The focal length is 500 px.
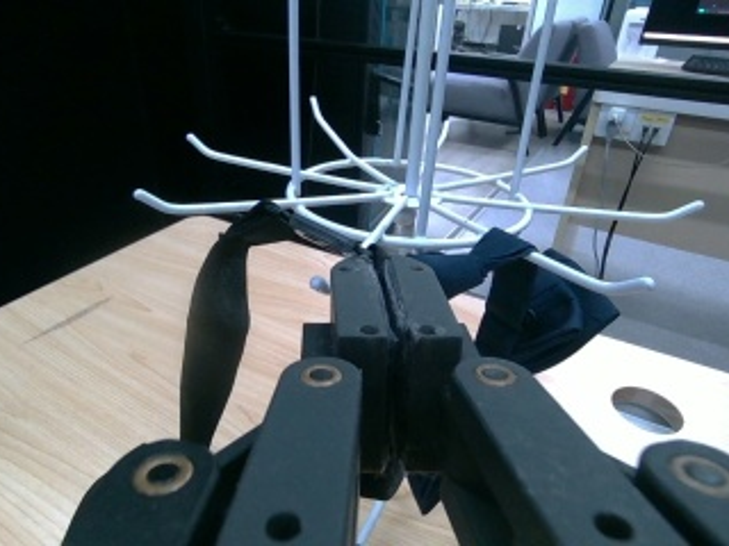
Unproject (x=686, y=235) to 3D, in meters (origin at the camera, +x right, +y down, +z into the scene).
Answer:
(0.857, -0.100, 1.359)

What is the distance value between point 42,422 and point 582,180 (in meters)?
1.40

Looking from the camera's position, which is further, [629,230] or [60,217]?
[629,230]

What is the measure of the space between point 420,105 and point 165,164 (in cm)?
137.6

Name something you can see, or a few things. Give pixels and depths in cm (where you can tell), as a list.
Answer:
- strap (215,319)
- bow (541,312): 18.2 cm

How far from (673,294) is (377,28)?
138.6 centimetres

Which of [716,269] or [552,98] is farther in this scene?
[552,98]

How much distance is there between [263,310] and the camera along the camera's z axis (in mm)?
479

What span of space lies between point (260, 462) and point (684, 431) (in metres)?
0.42

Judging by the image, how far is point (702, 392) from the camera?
0.42 metres

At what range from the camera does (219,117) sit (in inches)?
55.27

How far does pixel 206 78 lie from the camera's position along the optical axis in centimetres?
134.0

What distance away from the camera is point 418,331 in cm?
8.0

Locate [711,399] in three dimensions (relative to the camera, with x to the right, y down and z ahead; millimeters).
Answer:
(278, 102, 410)

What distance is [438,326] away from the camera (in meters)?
0.08

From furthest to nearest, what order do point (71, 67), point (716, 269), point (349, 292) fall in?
point (716, 269) > point (71, 67) > point (349, 292)

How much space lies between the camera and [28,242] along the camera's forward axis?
1129 mm

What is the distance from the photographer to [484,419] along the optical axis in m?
0.06
